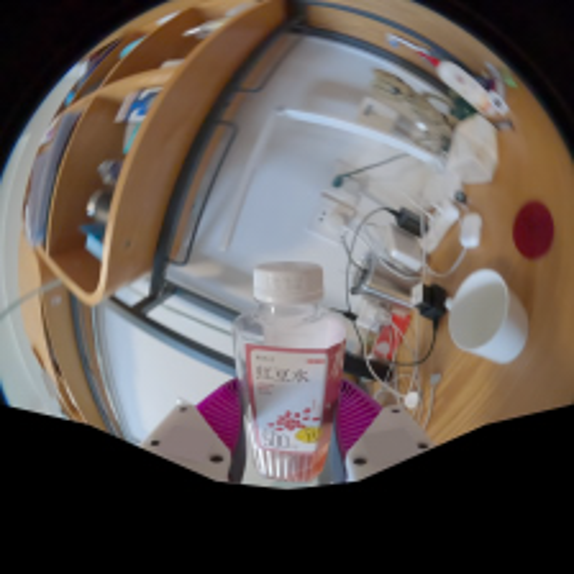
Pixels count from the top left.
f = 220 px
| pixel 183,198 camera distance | 38.2 centimetres. |
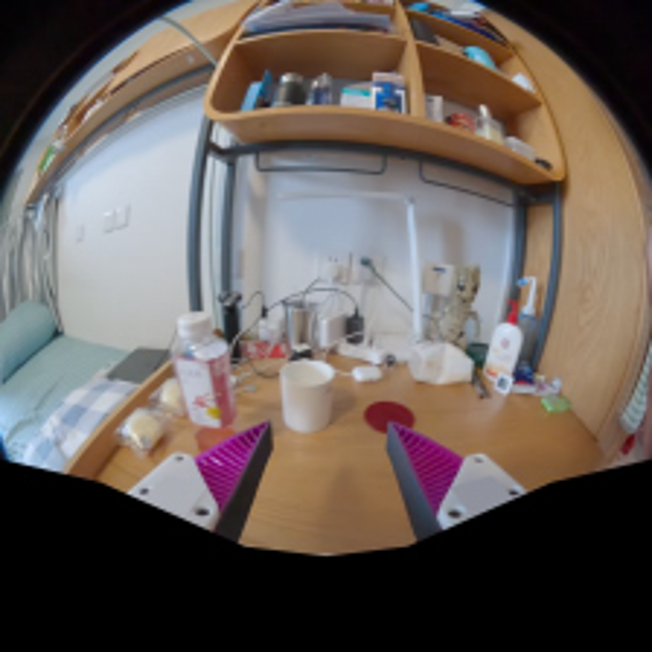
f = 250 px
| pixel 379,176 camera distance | 64.2 centimetres. |
